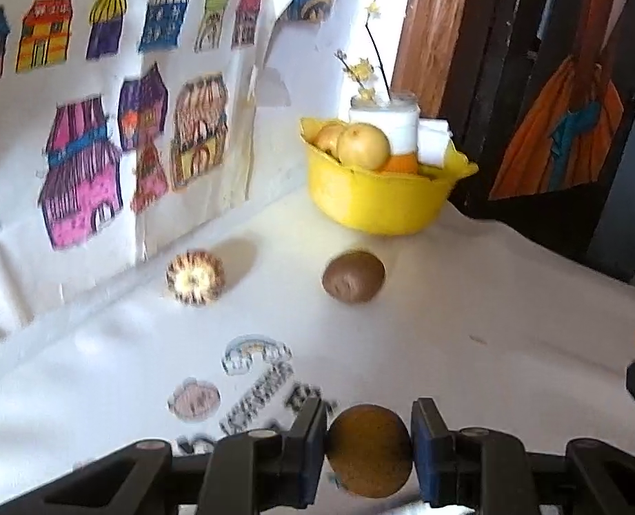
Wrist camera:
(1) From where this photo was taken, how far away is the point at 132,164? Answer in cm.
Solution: 39.7 cm.
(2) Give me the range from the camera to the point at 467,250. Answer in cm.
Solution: 61.7 cm.
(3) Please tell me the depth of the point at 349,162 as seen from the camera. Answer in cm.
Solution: 53.2 cm.
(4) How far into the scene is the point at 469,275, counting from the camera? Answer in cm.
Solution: 56.7 cm.
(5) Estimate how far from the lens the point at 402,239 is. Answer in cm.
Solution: 61.5 cm.
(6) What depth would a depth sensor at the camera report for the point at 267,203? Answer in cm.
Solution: 63.5 cm.
